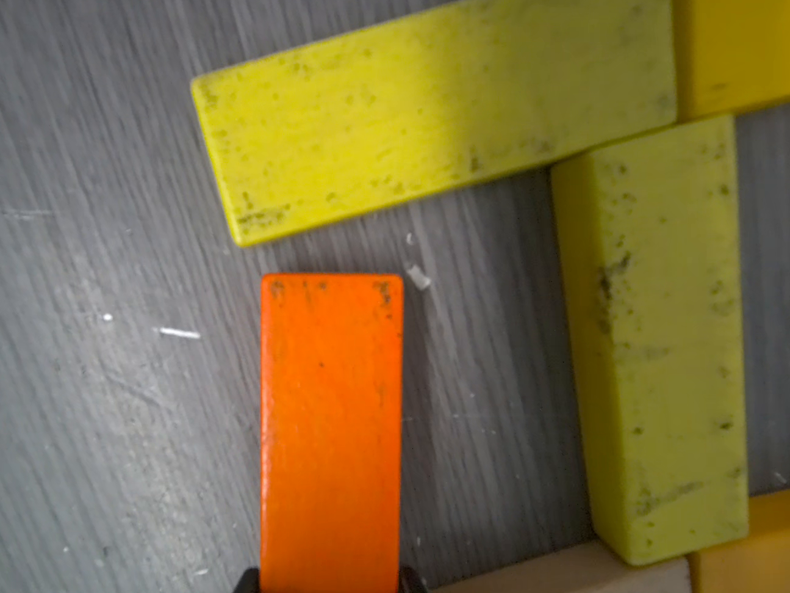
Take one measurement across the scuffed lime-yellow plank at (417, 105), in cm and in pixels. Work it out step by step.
True size ≈ 8.8 cm
Edge pixels: (212, 163), (671, 34)
Apparent size = sqrt((671 - 212)^2 + (163 - 34)^2) = 477 px
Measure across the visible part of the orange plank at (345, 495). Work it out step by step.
True size ≈ 2.7 cm
Edge pixels: (261, 494), (399, 496)
Apparent size = sqrt((399 - 261)^2 + (496 - 494)^2) = 138 px
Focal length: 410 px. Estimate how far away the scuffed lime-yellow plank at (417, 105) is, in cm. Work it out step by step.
Depth = focal length * true size / apparent size = 410 * 8.8 / 477 = 7.6 cm
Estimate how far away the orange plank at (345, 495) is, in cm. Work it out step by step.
Depth = focal length * true size / apparent size = 410 * 2.7 / 138 = 8.0 cm
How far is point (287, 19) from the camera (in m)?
0.086
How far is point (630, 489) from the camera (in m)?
0.092
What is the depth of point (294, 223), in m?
0.078
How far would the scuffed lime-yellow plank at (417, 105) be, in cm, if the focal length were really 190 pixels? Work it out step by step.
Depth = focal length * true size / apparent size = 190 * 8.8 / 477 = 3.5 cm
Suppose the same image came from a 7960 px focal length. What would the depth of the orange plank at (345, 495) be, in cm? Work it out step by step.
Depth = focal length * true size / apparent size = 7960 * 2.7 / 138 = 155.7 cm
